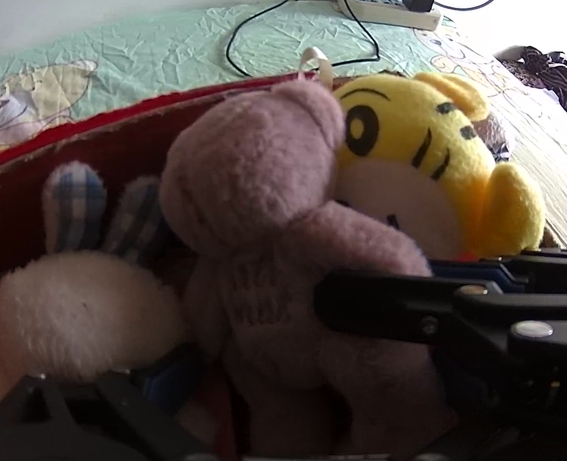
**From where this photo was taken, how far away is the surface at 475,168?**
12.4 cm

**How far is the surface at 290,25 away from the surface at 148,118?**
41.5 cm

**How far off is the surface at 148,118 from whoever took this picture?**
15.4 cm

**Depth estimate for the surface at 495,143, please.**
29.0 cm

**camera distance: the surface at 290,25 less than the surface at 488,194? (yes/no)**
No

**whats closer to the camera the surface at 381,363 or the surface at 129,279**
The surface at 381,363

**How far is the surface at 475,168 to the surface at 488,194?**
1.0 cm

